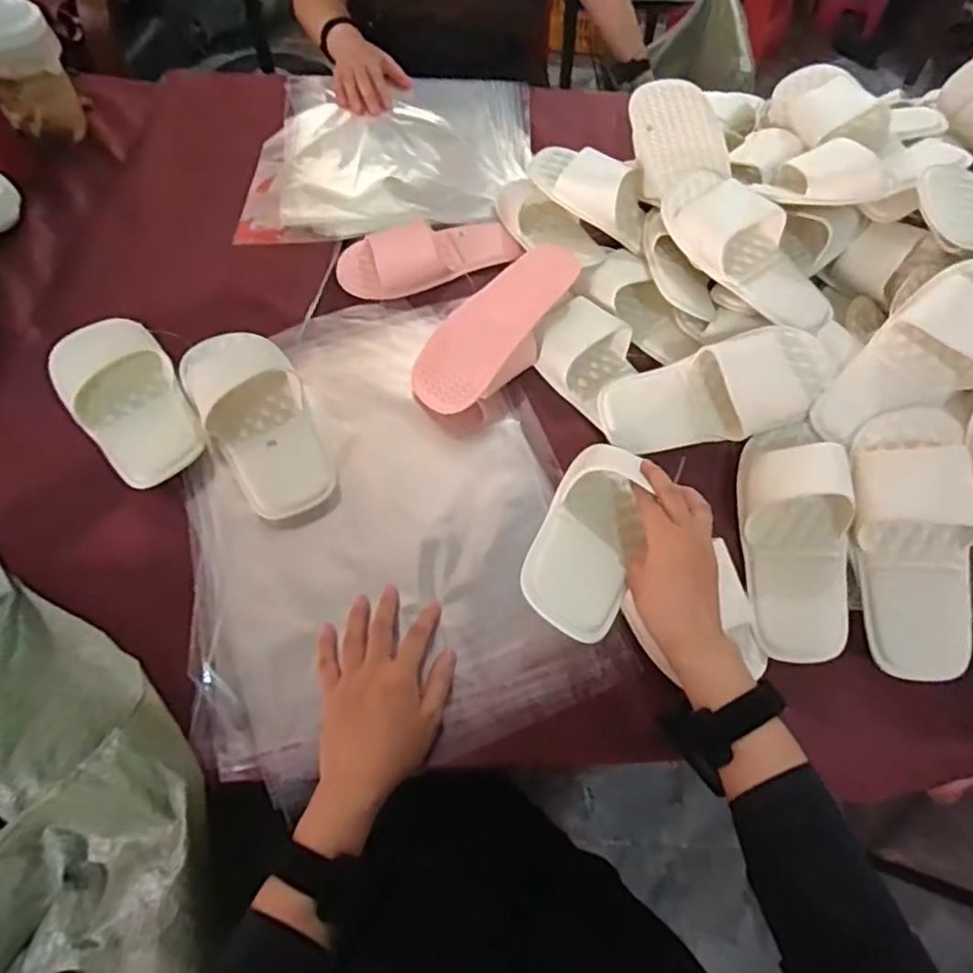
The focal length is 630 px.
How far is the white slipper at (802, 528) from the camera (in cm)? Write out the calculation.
Edges: (794, 424), (794, 665)
Actual span across the view ≈ 21.9 cm
Span in the image = 665 − 424 = 241 px
Depth = focal length × actual span / span in the image = 630 × 21.9 / 241 = 57.2 cm
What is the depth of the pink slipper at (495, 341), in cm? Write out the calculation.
Edges: (415, 398), (580, 264)
Actual span across the view ≈ 23.4 cm
Span in the image = √((580 − 415)² + (398 − 264)²) = 213 px
Depth = focal length × actual span / span in the image = 630 × 23.4 / 213 = 69.2 cm
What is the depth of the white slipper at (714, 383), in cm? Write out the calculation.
Edges: (603, 434), (828, 353)
Actual span across the view ≈ 23.7 cm
Span in the image = √((828 − 603)² + (434 − 353)²) = 239 px
Depth = focal length × actual span / span in the image = 630 × 23.7 / 239 = 62.5 cm
